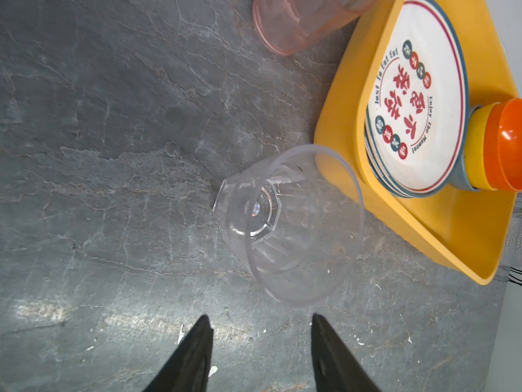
<question>If the translucent pink cup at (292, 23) were picked up and set down at the orange bowl at (511, 131), which way would it have moved across the image: left or right? Return JSON.</question>
<answer>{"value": "right"}</answer>
<question>Is the yellow-orange bin at (455, 223) within 25 cm of the gripper's fingertips by straight-line distance? Return JSON.</question>
<answer>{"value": false}</answer>
<question>To reach the yellow bowl at (474, 142), does the translucent pink cup need to go left or right, judging by the image? Return JSON.</question>
<answer>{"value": "right"}</answer>
